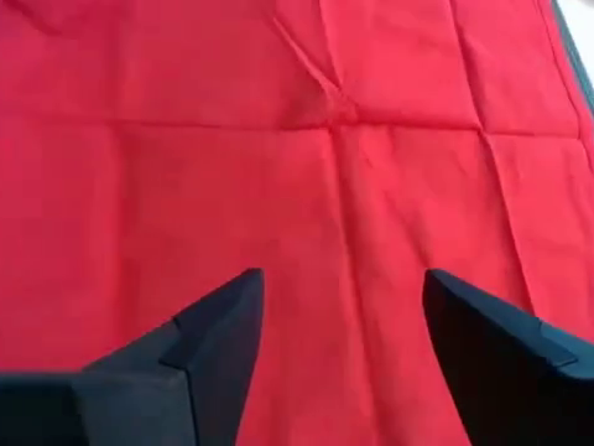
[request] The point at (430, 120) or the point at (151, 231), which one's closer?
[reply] The point at (151, 231).
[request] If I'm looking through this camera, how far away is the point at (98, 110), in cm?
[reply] 21.8 centimetres.
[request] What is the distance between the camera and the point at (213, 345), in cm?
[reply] 6.8 centimetres.
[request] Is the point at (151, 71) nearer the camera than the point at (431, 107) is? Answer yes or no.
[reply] Yes.
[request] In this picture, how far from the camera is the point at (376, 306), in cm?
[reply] 22.1 centimetres.
